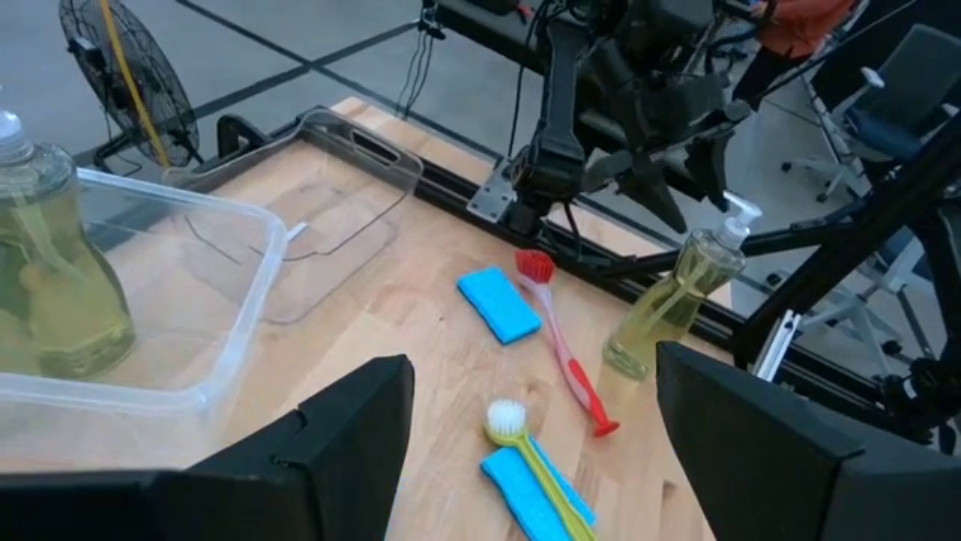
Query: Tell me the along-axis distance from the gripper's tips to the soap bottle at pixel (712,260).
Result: Approximately 14 in.
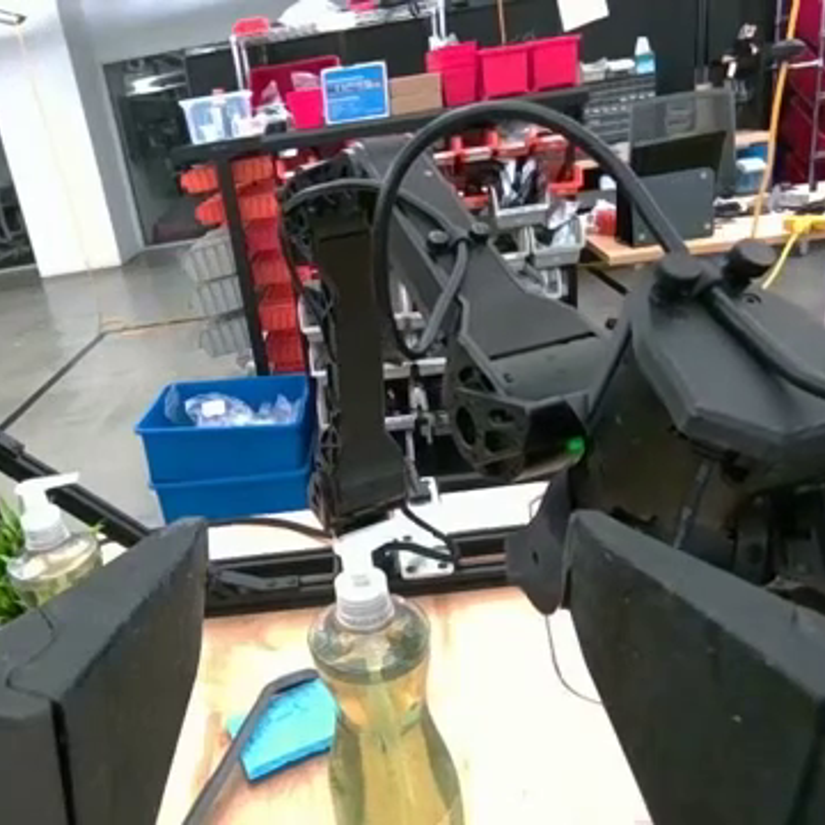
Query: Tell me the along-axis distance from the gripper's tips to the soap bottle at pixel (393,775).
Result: Approximately 7 in.
